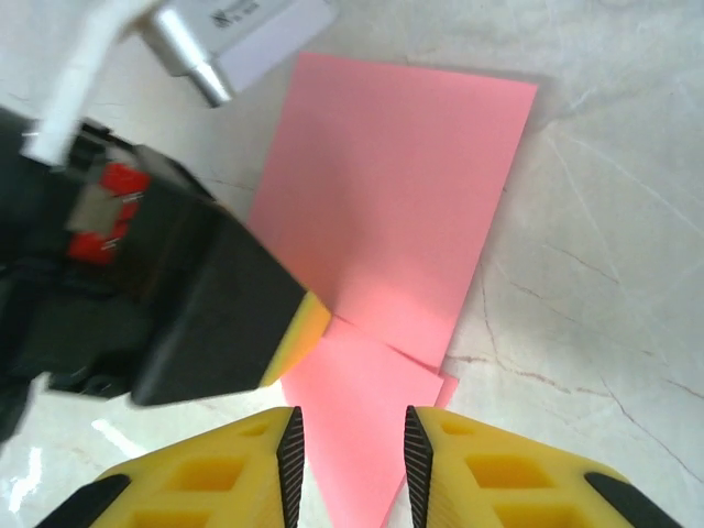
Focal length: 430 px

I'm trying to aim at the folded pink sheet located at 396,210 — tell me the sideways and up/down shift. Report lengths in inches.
0.7 in to the right, 0.8 in up
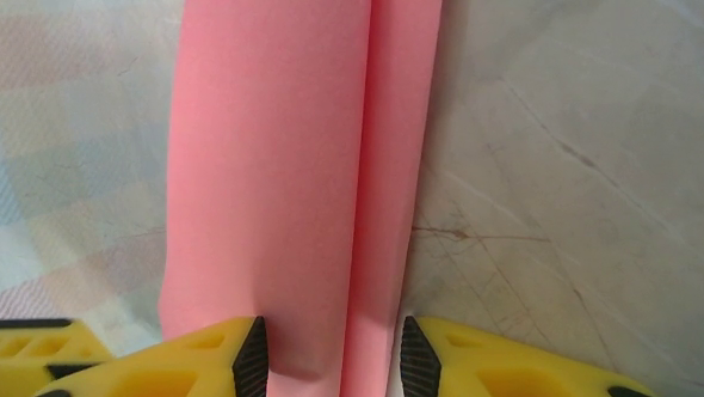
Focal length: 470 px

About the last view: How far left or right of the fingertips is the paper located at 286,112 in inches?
0.3 in to the left
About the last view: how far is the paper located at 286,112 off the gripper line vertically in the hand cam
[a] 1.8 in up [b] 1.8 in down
[a]
